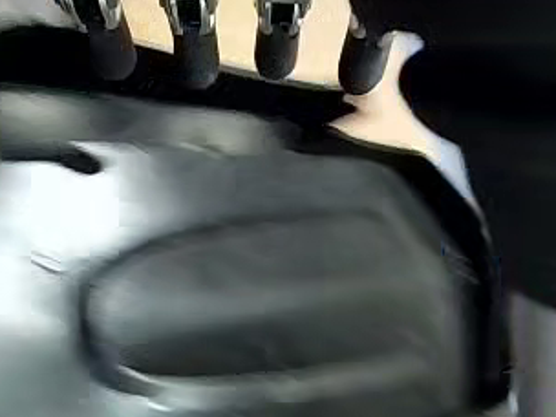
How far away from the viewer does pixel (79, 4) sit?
That's 14.2 centimeters.
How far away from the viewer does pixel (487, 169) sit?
That's 6.6 centimeters.
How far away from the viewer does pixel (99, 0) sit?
That's 14.3 centimeters.
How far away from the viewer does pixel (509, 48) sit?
That's 5.8 centimeters.
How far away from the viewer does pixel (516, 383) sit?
That's 8.5 centimeters.
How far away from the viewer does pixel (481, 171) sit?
That's 6.7 centimeters.
